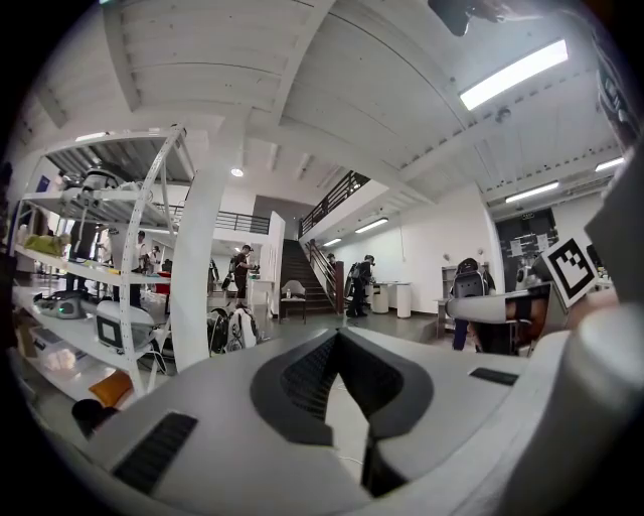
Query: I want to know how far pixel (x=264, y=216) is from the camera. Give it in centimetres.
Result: About 603 cm.
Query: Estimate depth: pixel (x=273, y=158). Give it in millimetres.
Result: About 4799 mm.
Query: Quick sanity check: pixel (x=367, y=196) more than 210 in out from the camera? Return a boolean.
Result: False
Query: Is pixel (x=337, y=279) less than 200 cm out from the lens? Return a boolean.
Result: False
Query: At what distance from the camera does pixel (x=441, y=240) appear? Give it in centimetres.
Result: About 249 cm.
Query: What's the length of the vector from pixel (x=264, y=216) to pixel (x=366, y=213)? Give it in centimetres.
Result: About 454 cm.
